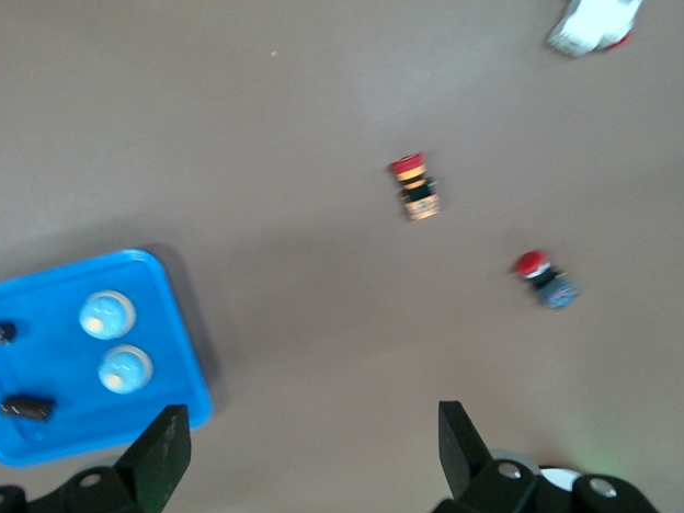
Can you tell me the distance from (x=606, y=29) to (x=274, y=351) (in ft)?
1.850

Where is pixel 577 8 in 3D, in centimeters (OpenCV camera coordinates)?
(26.1, -27.5, 46.5)

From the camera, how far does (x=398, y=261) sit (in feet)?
1.856

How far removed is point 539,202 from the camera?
545mm

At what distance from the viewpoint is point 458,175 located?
0.540 meters

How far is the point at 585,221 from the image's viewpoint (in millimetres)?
550

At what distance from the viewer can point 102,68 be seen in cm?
51.8

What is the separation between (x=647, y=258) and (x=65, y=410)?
0.846 m

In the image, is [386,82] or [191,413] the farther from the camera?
[191,413]

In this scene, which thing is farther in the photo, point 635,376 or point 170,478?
point 635,376

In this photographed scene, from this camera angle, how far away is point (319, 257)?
56.6 centimetres

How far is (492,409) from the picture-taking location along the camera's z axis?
0.612 meters

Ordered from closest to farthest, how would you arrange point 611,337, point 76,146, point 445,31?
point 445,31
point 76,146
point 611,337

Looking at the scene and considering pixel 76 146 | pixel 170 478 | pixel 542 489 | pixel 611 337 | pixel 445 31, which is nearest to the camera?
pixel 542 489

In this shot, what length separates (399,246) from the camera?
0.561m

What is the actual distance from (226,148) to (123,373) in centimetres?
32.8

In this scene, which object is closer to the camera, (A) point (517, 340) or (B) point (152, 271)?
(B) point (152, 271)

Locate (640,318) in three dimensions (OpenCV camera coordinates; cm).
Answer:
(41.1, 8.5, 57.8)

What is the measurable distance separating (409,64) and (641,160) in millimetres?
319

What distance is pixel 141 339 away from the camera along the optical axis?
59.5cm

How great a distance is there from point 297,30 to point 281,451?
57.8 centimetres

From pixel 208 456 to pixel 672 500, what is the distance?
0.705 m

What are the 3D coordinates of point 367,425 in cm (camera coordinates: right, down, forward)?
(3.8, 24.9, 62.1)
